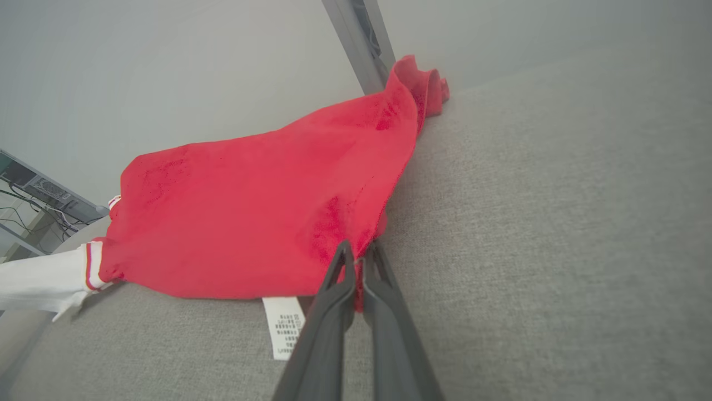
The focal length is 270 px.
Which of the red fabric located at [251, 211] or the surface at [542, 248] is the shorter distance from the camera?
surface at [542, 248]
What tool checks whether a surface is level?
A spirit level
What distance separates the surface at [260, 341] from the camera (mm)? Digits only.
150
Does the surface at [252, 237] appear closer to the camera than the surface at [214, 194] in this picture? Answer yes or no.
Yes.
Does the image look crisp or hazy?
Hazy, with low contrast
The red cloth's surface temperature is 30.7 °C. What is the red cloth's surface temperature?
30.7 °C
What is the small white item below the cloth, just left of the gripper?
A tag with printed text
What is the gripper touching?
The red cloth
